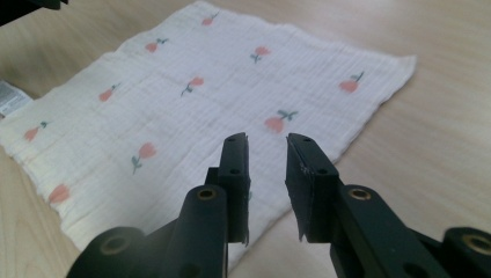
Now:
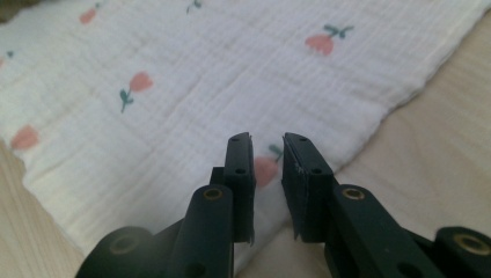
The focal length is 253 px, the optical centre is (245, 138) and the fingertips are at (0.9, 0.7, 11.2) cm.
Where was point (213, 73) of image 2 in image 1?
[200, 145]
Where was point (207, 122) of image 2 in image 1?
[195, 181]
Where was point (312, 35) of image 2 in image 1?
[269, 117]
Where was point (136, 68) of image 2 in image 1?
[143, 140]
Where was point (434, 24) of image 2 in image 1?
[349, 113]
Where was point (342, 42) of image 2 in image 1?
[289, 123]
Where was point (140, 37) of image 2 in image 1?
[146, 115]
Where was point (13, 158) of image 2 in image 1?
[49, 209]
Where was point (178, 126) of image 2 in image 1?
[174, 185]
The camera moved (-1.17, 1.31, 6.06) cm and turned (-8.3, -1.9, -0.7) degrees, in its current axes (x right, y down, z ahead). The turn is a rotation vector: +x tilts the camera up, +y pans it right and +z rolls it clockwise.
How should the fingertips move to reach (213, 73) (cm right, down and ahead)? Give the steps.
Match in image 1: (200, 145)
Lens distortion: small
Corrected for the turn = (200, 145) rotated by (8.3, 1.9, 0.7) degrees = (208, 108)
Shift in y = 108 - 73 = 35 px
Pixels from centre = 108 - 138 = -30 px
Depth = (focal length * move down - pixels from centre * move ahead) / shift = (253 * 1.31 - (-30) * 6.06) / 35 = (331.43 - (-181.8)) / 35 = 513.23 / 35 = 14.7 cm
Right of the camera = (x - centre x) * depth / focal length = (213 - 245) * 14.7 / 253 = -1.9 cm
Down from the camera = (y - centre y) * depth / focal length = (73 - 138) * 14.7 / 253 = -3.8 cm
Offset = (right, down, depth) - fingertips = (-1.9, -3.8, 14.7) - (0.9, 0.7, 11.2) = (-2.8, -4.5, 3.5) cm
Between the fingers? no
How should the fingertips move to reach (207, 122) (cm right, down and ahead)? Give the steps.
Match in image 1: (195, 181)
Lens distortion: small
Corrected for the turn = (195, 181) rotated by (8.3, 1.9, 0.7) degrees = (204, 143)
Shift in y = 143 - 122 = 21 px
Pixels from centre = 143 - 138 = 5 px
Depth = (focal length * move down - pixels from centre * move ahead) / shift = (253 * 1.31 - 5 * 6.06) / 21 = (331.43 - 30.3) / 21 = 301.13 / 21 = 14.3 cm
Right of the camera = (x - centre x) * depth / focal length = (207 - 245) * 14.3 / 253 = -2.1 cm
Down from the camera = (y - centre y) * depth / focal length = (122 - 138) * 14.3 / 253 = -0.9 cm
Offset = (right, down, depth) - fingertips = (-2.1, -0.9, 14.3) - (0.9, 0.7, 11.2) = (-3.0, -1.6, 3.1) cm
Between the fingers? no
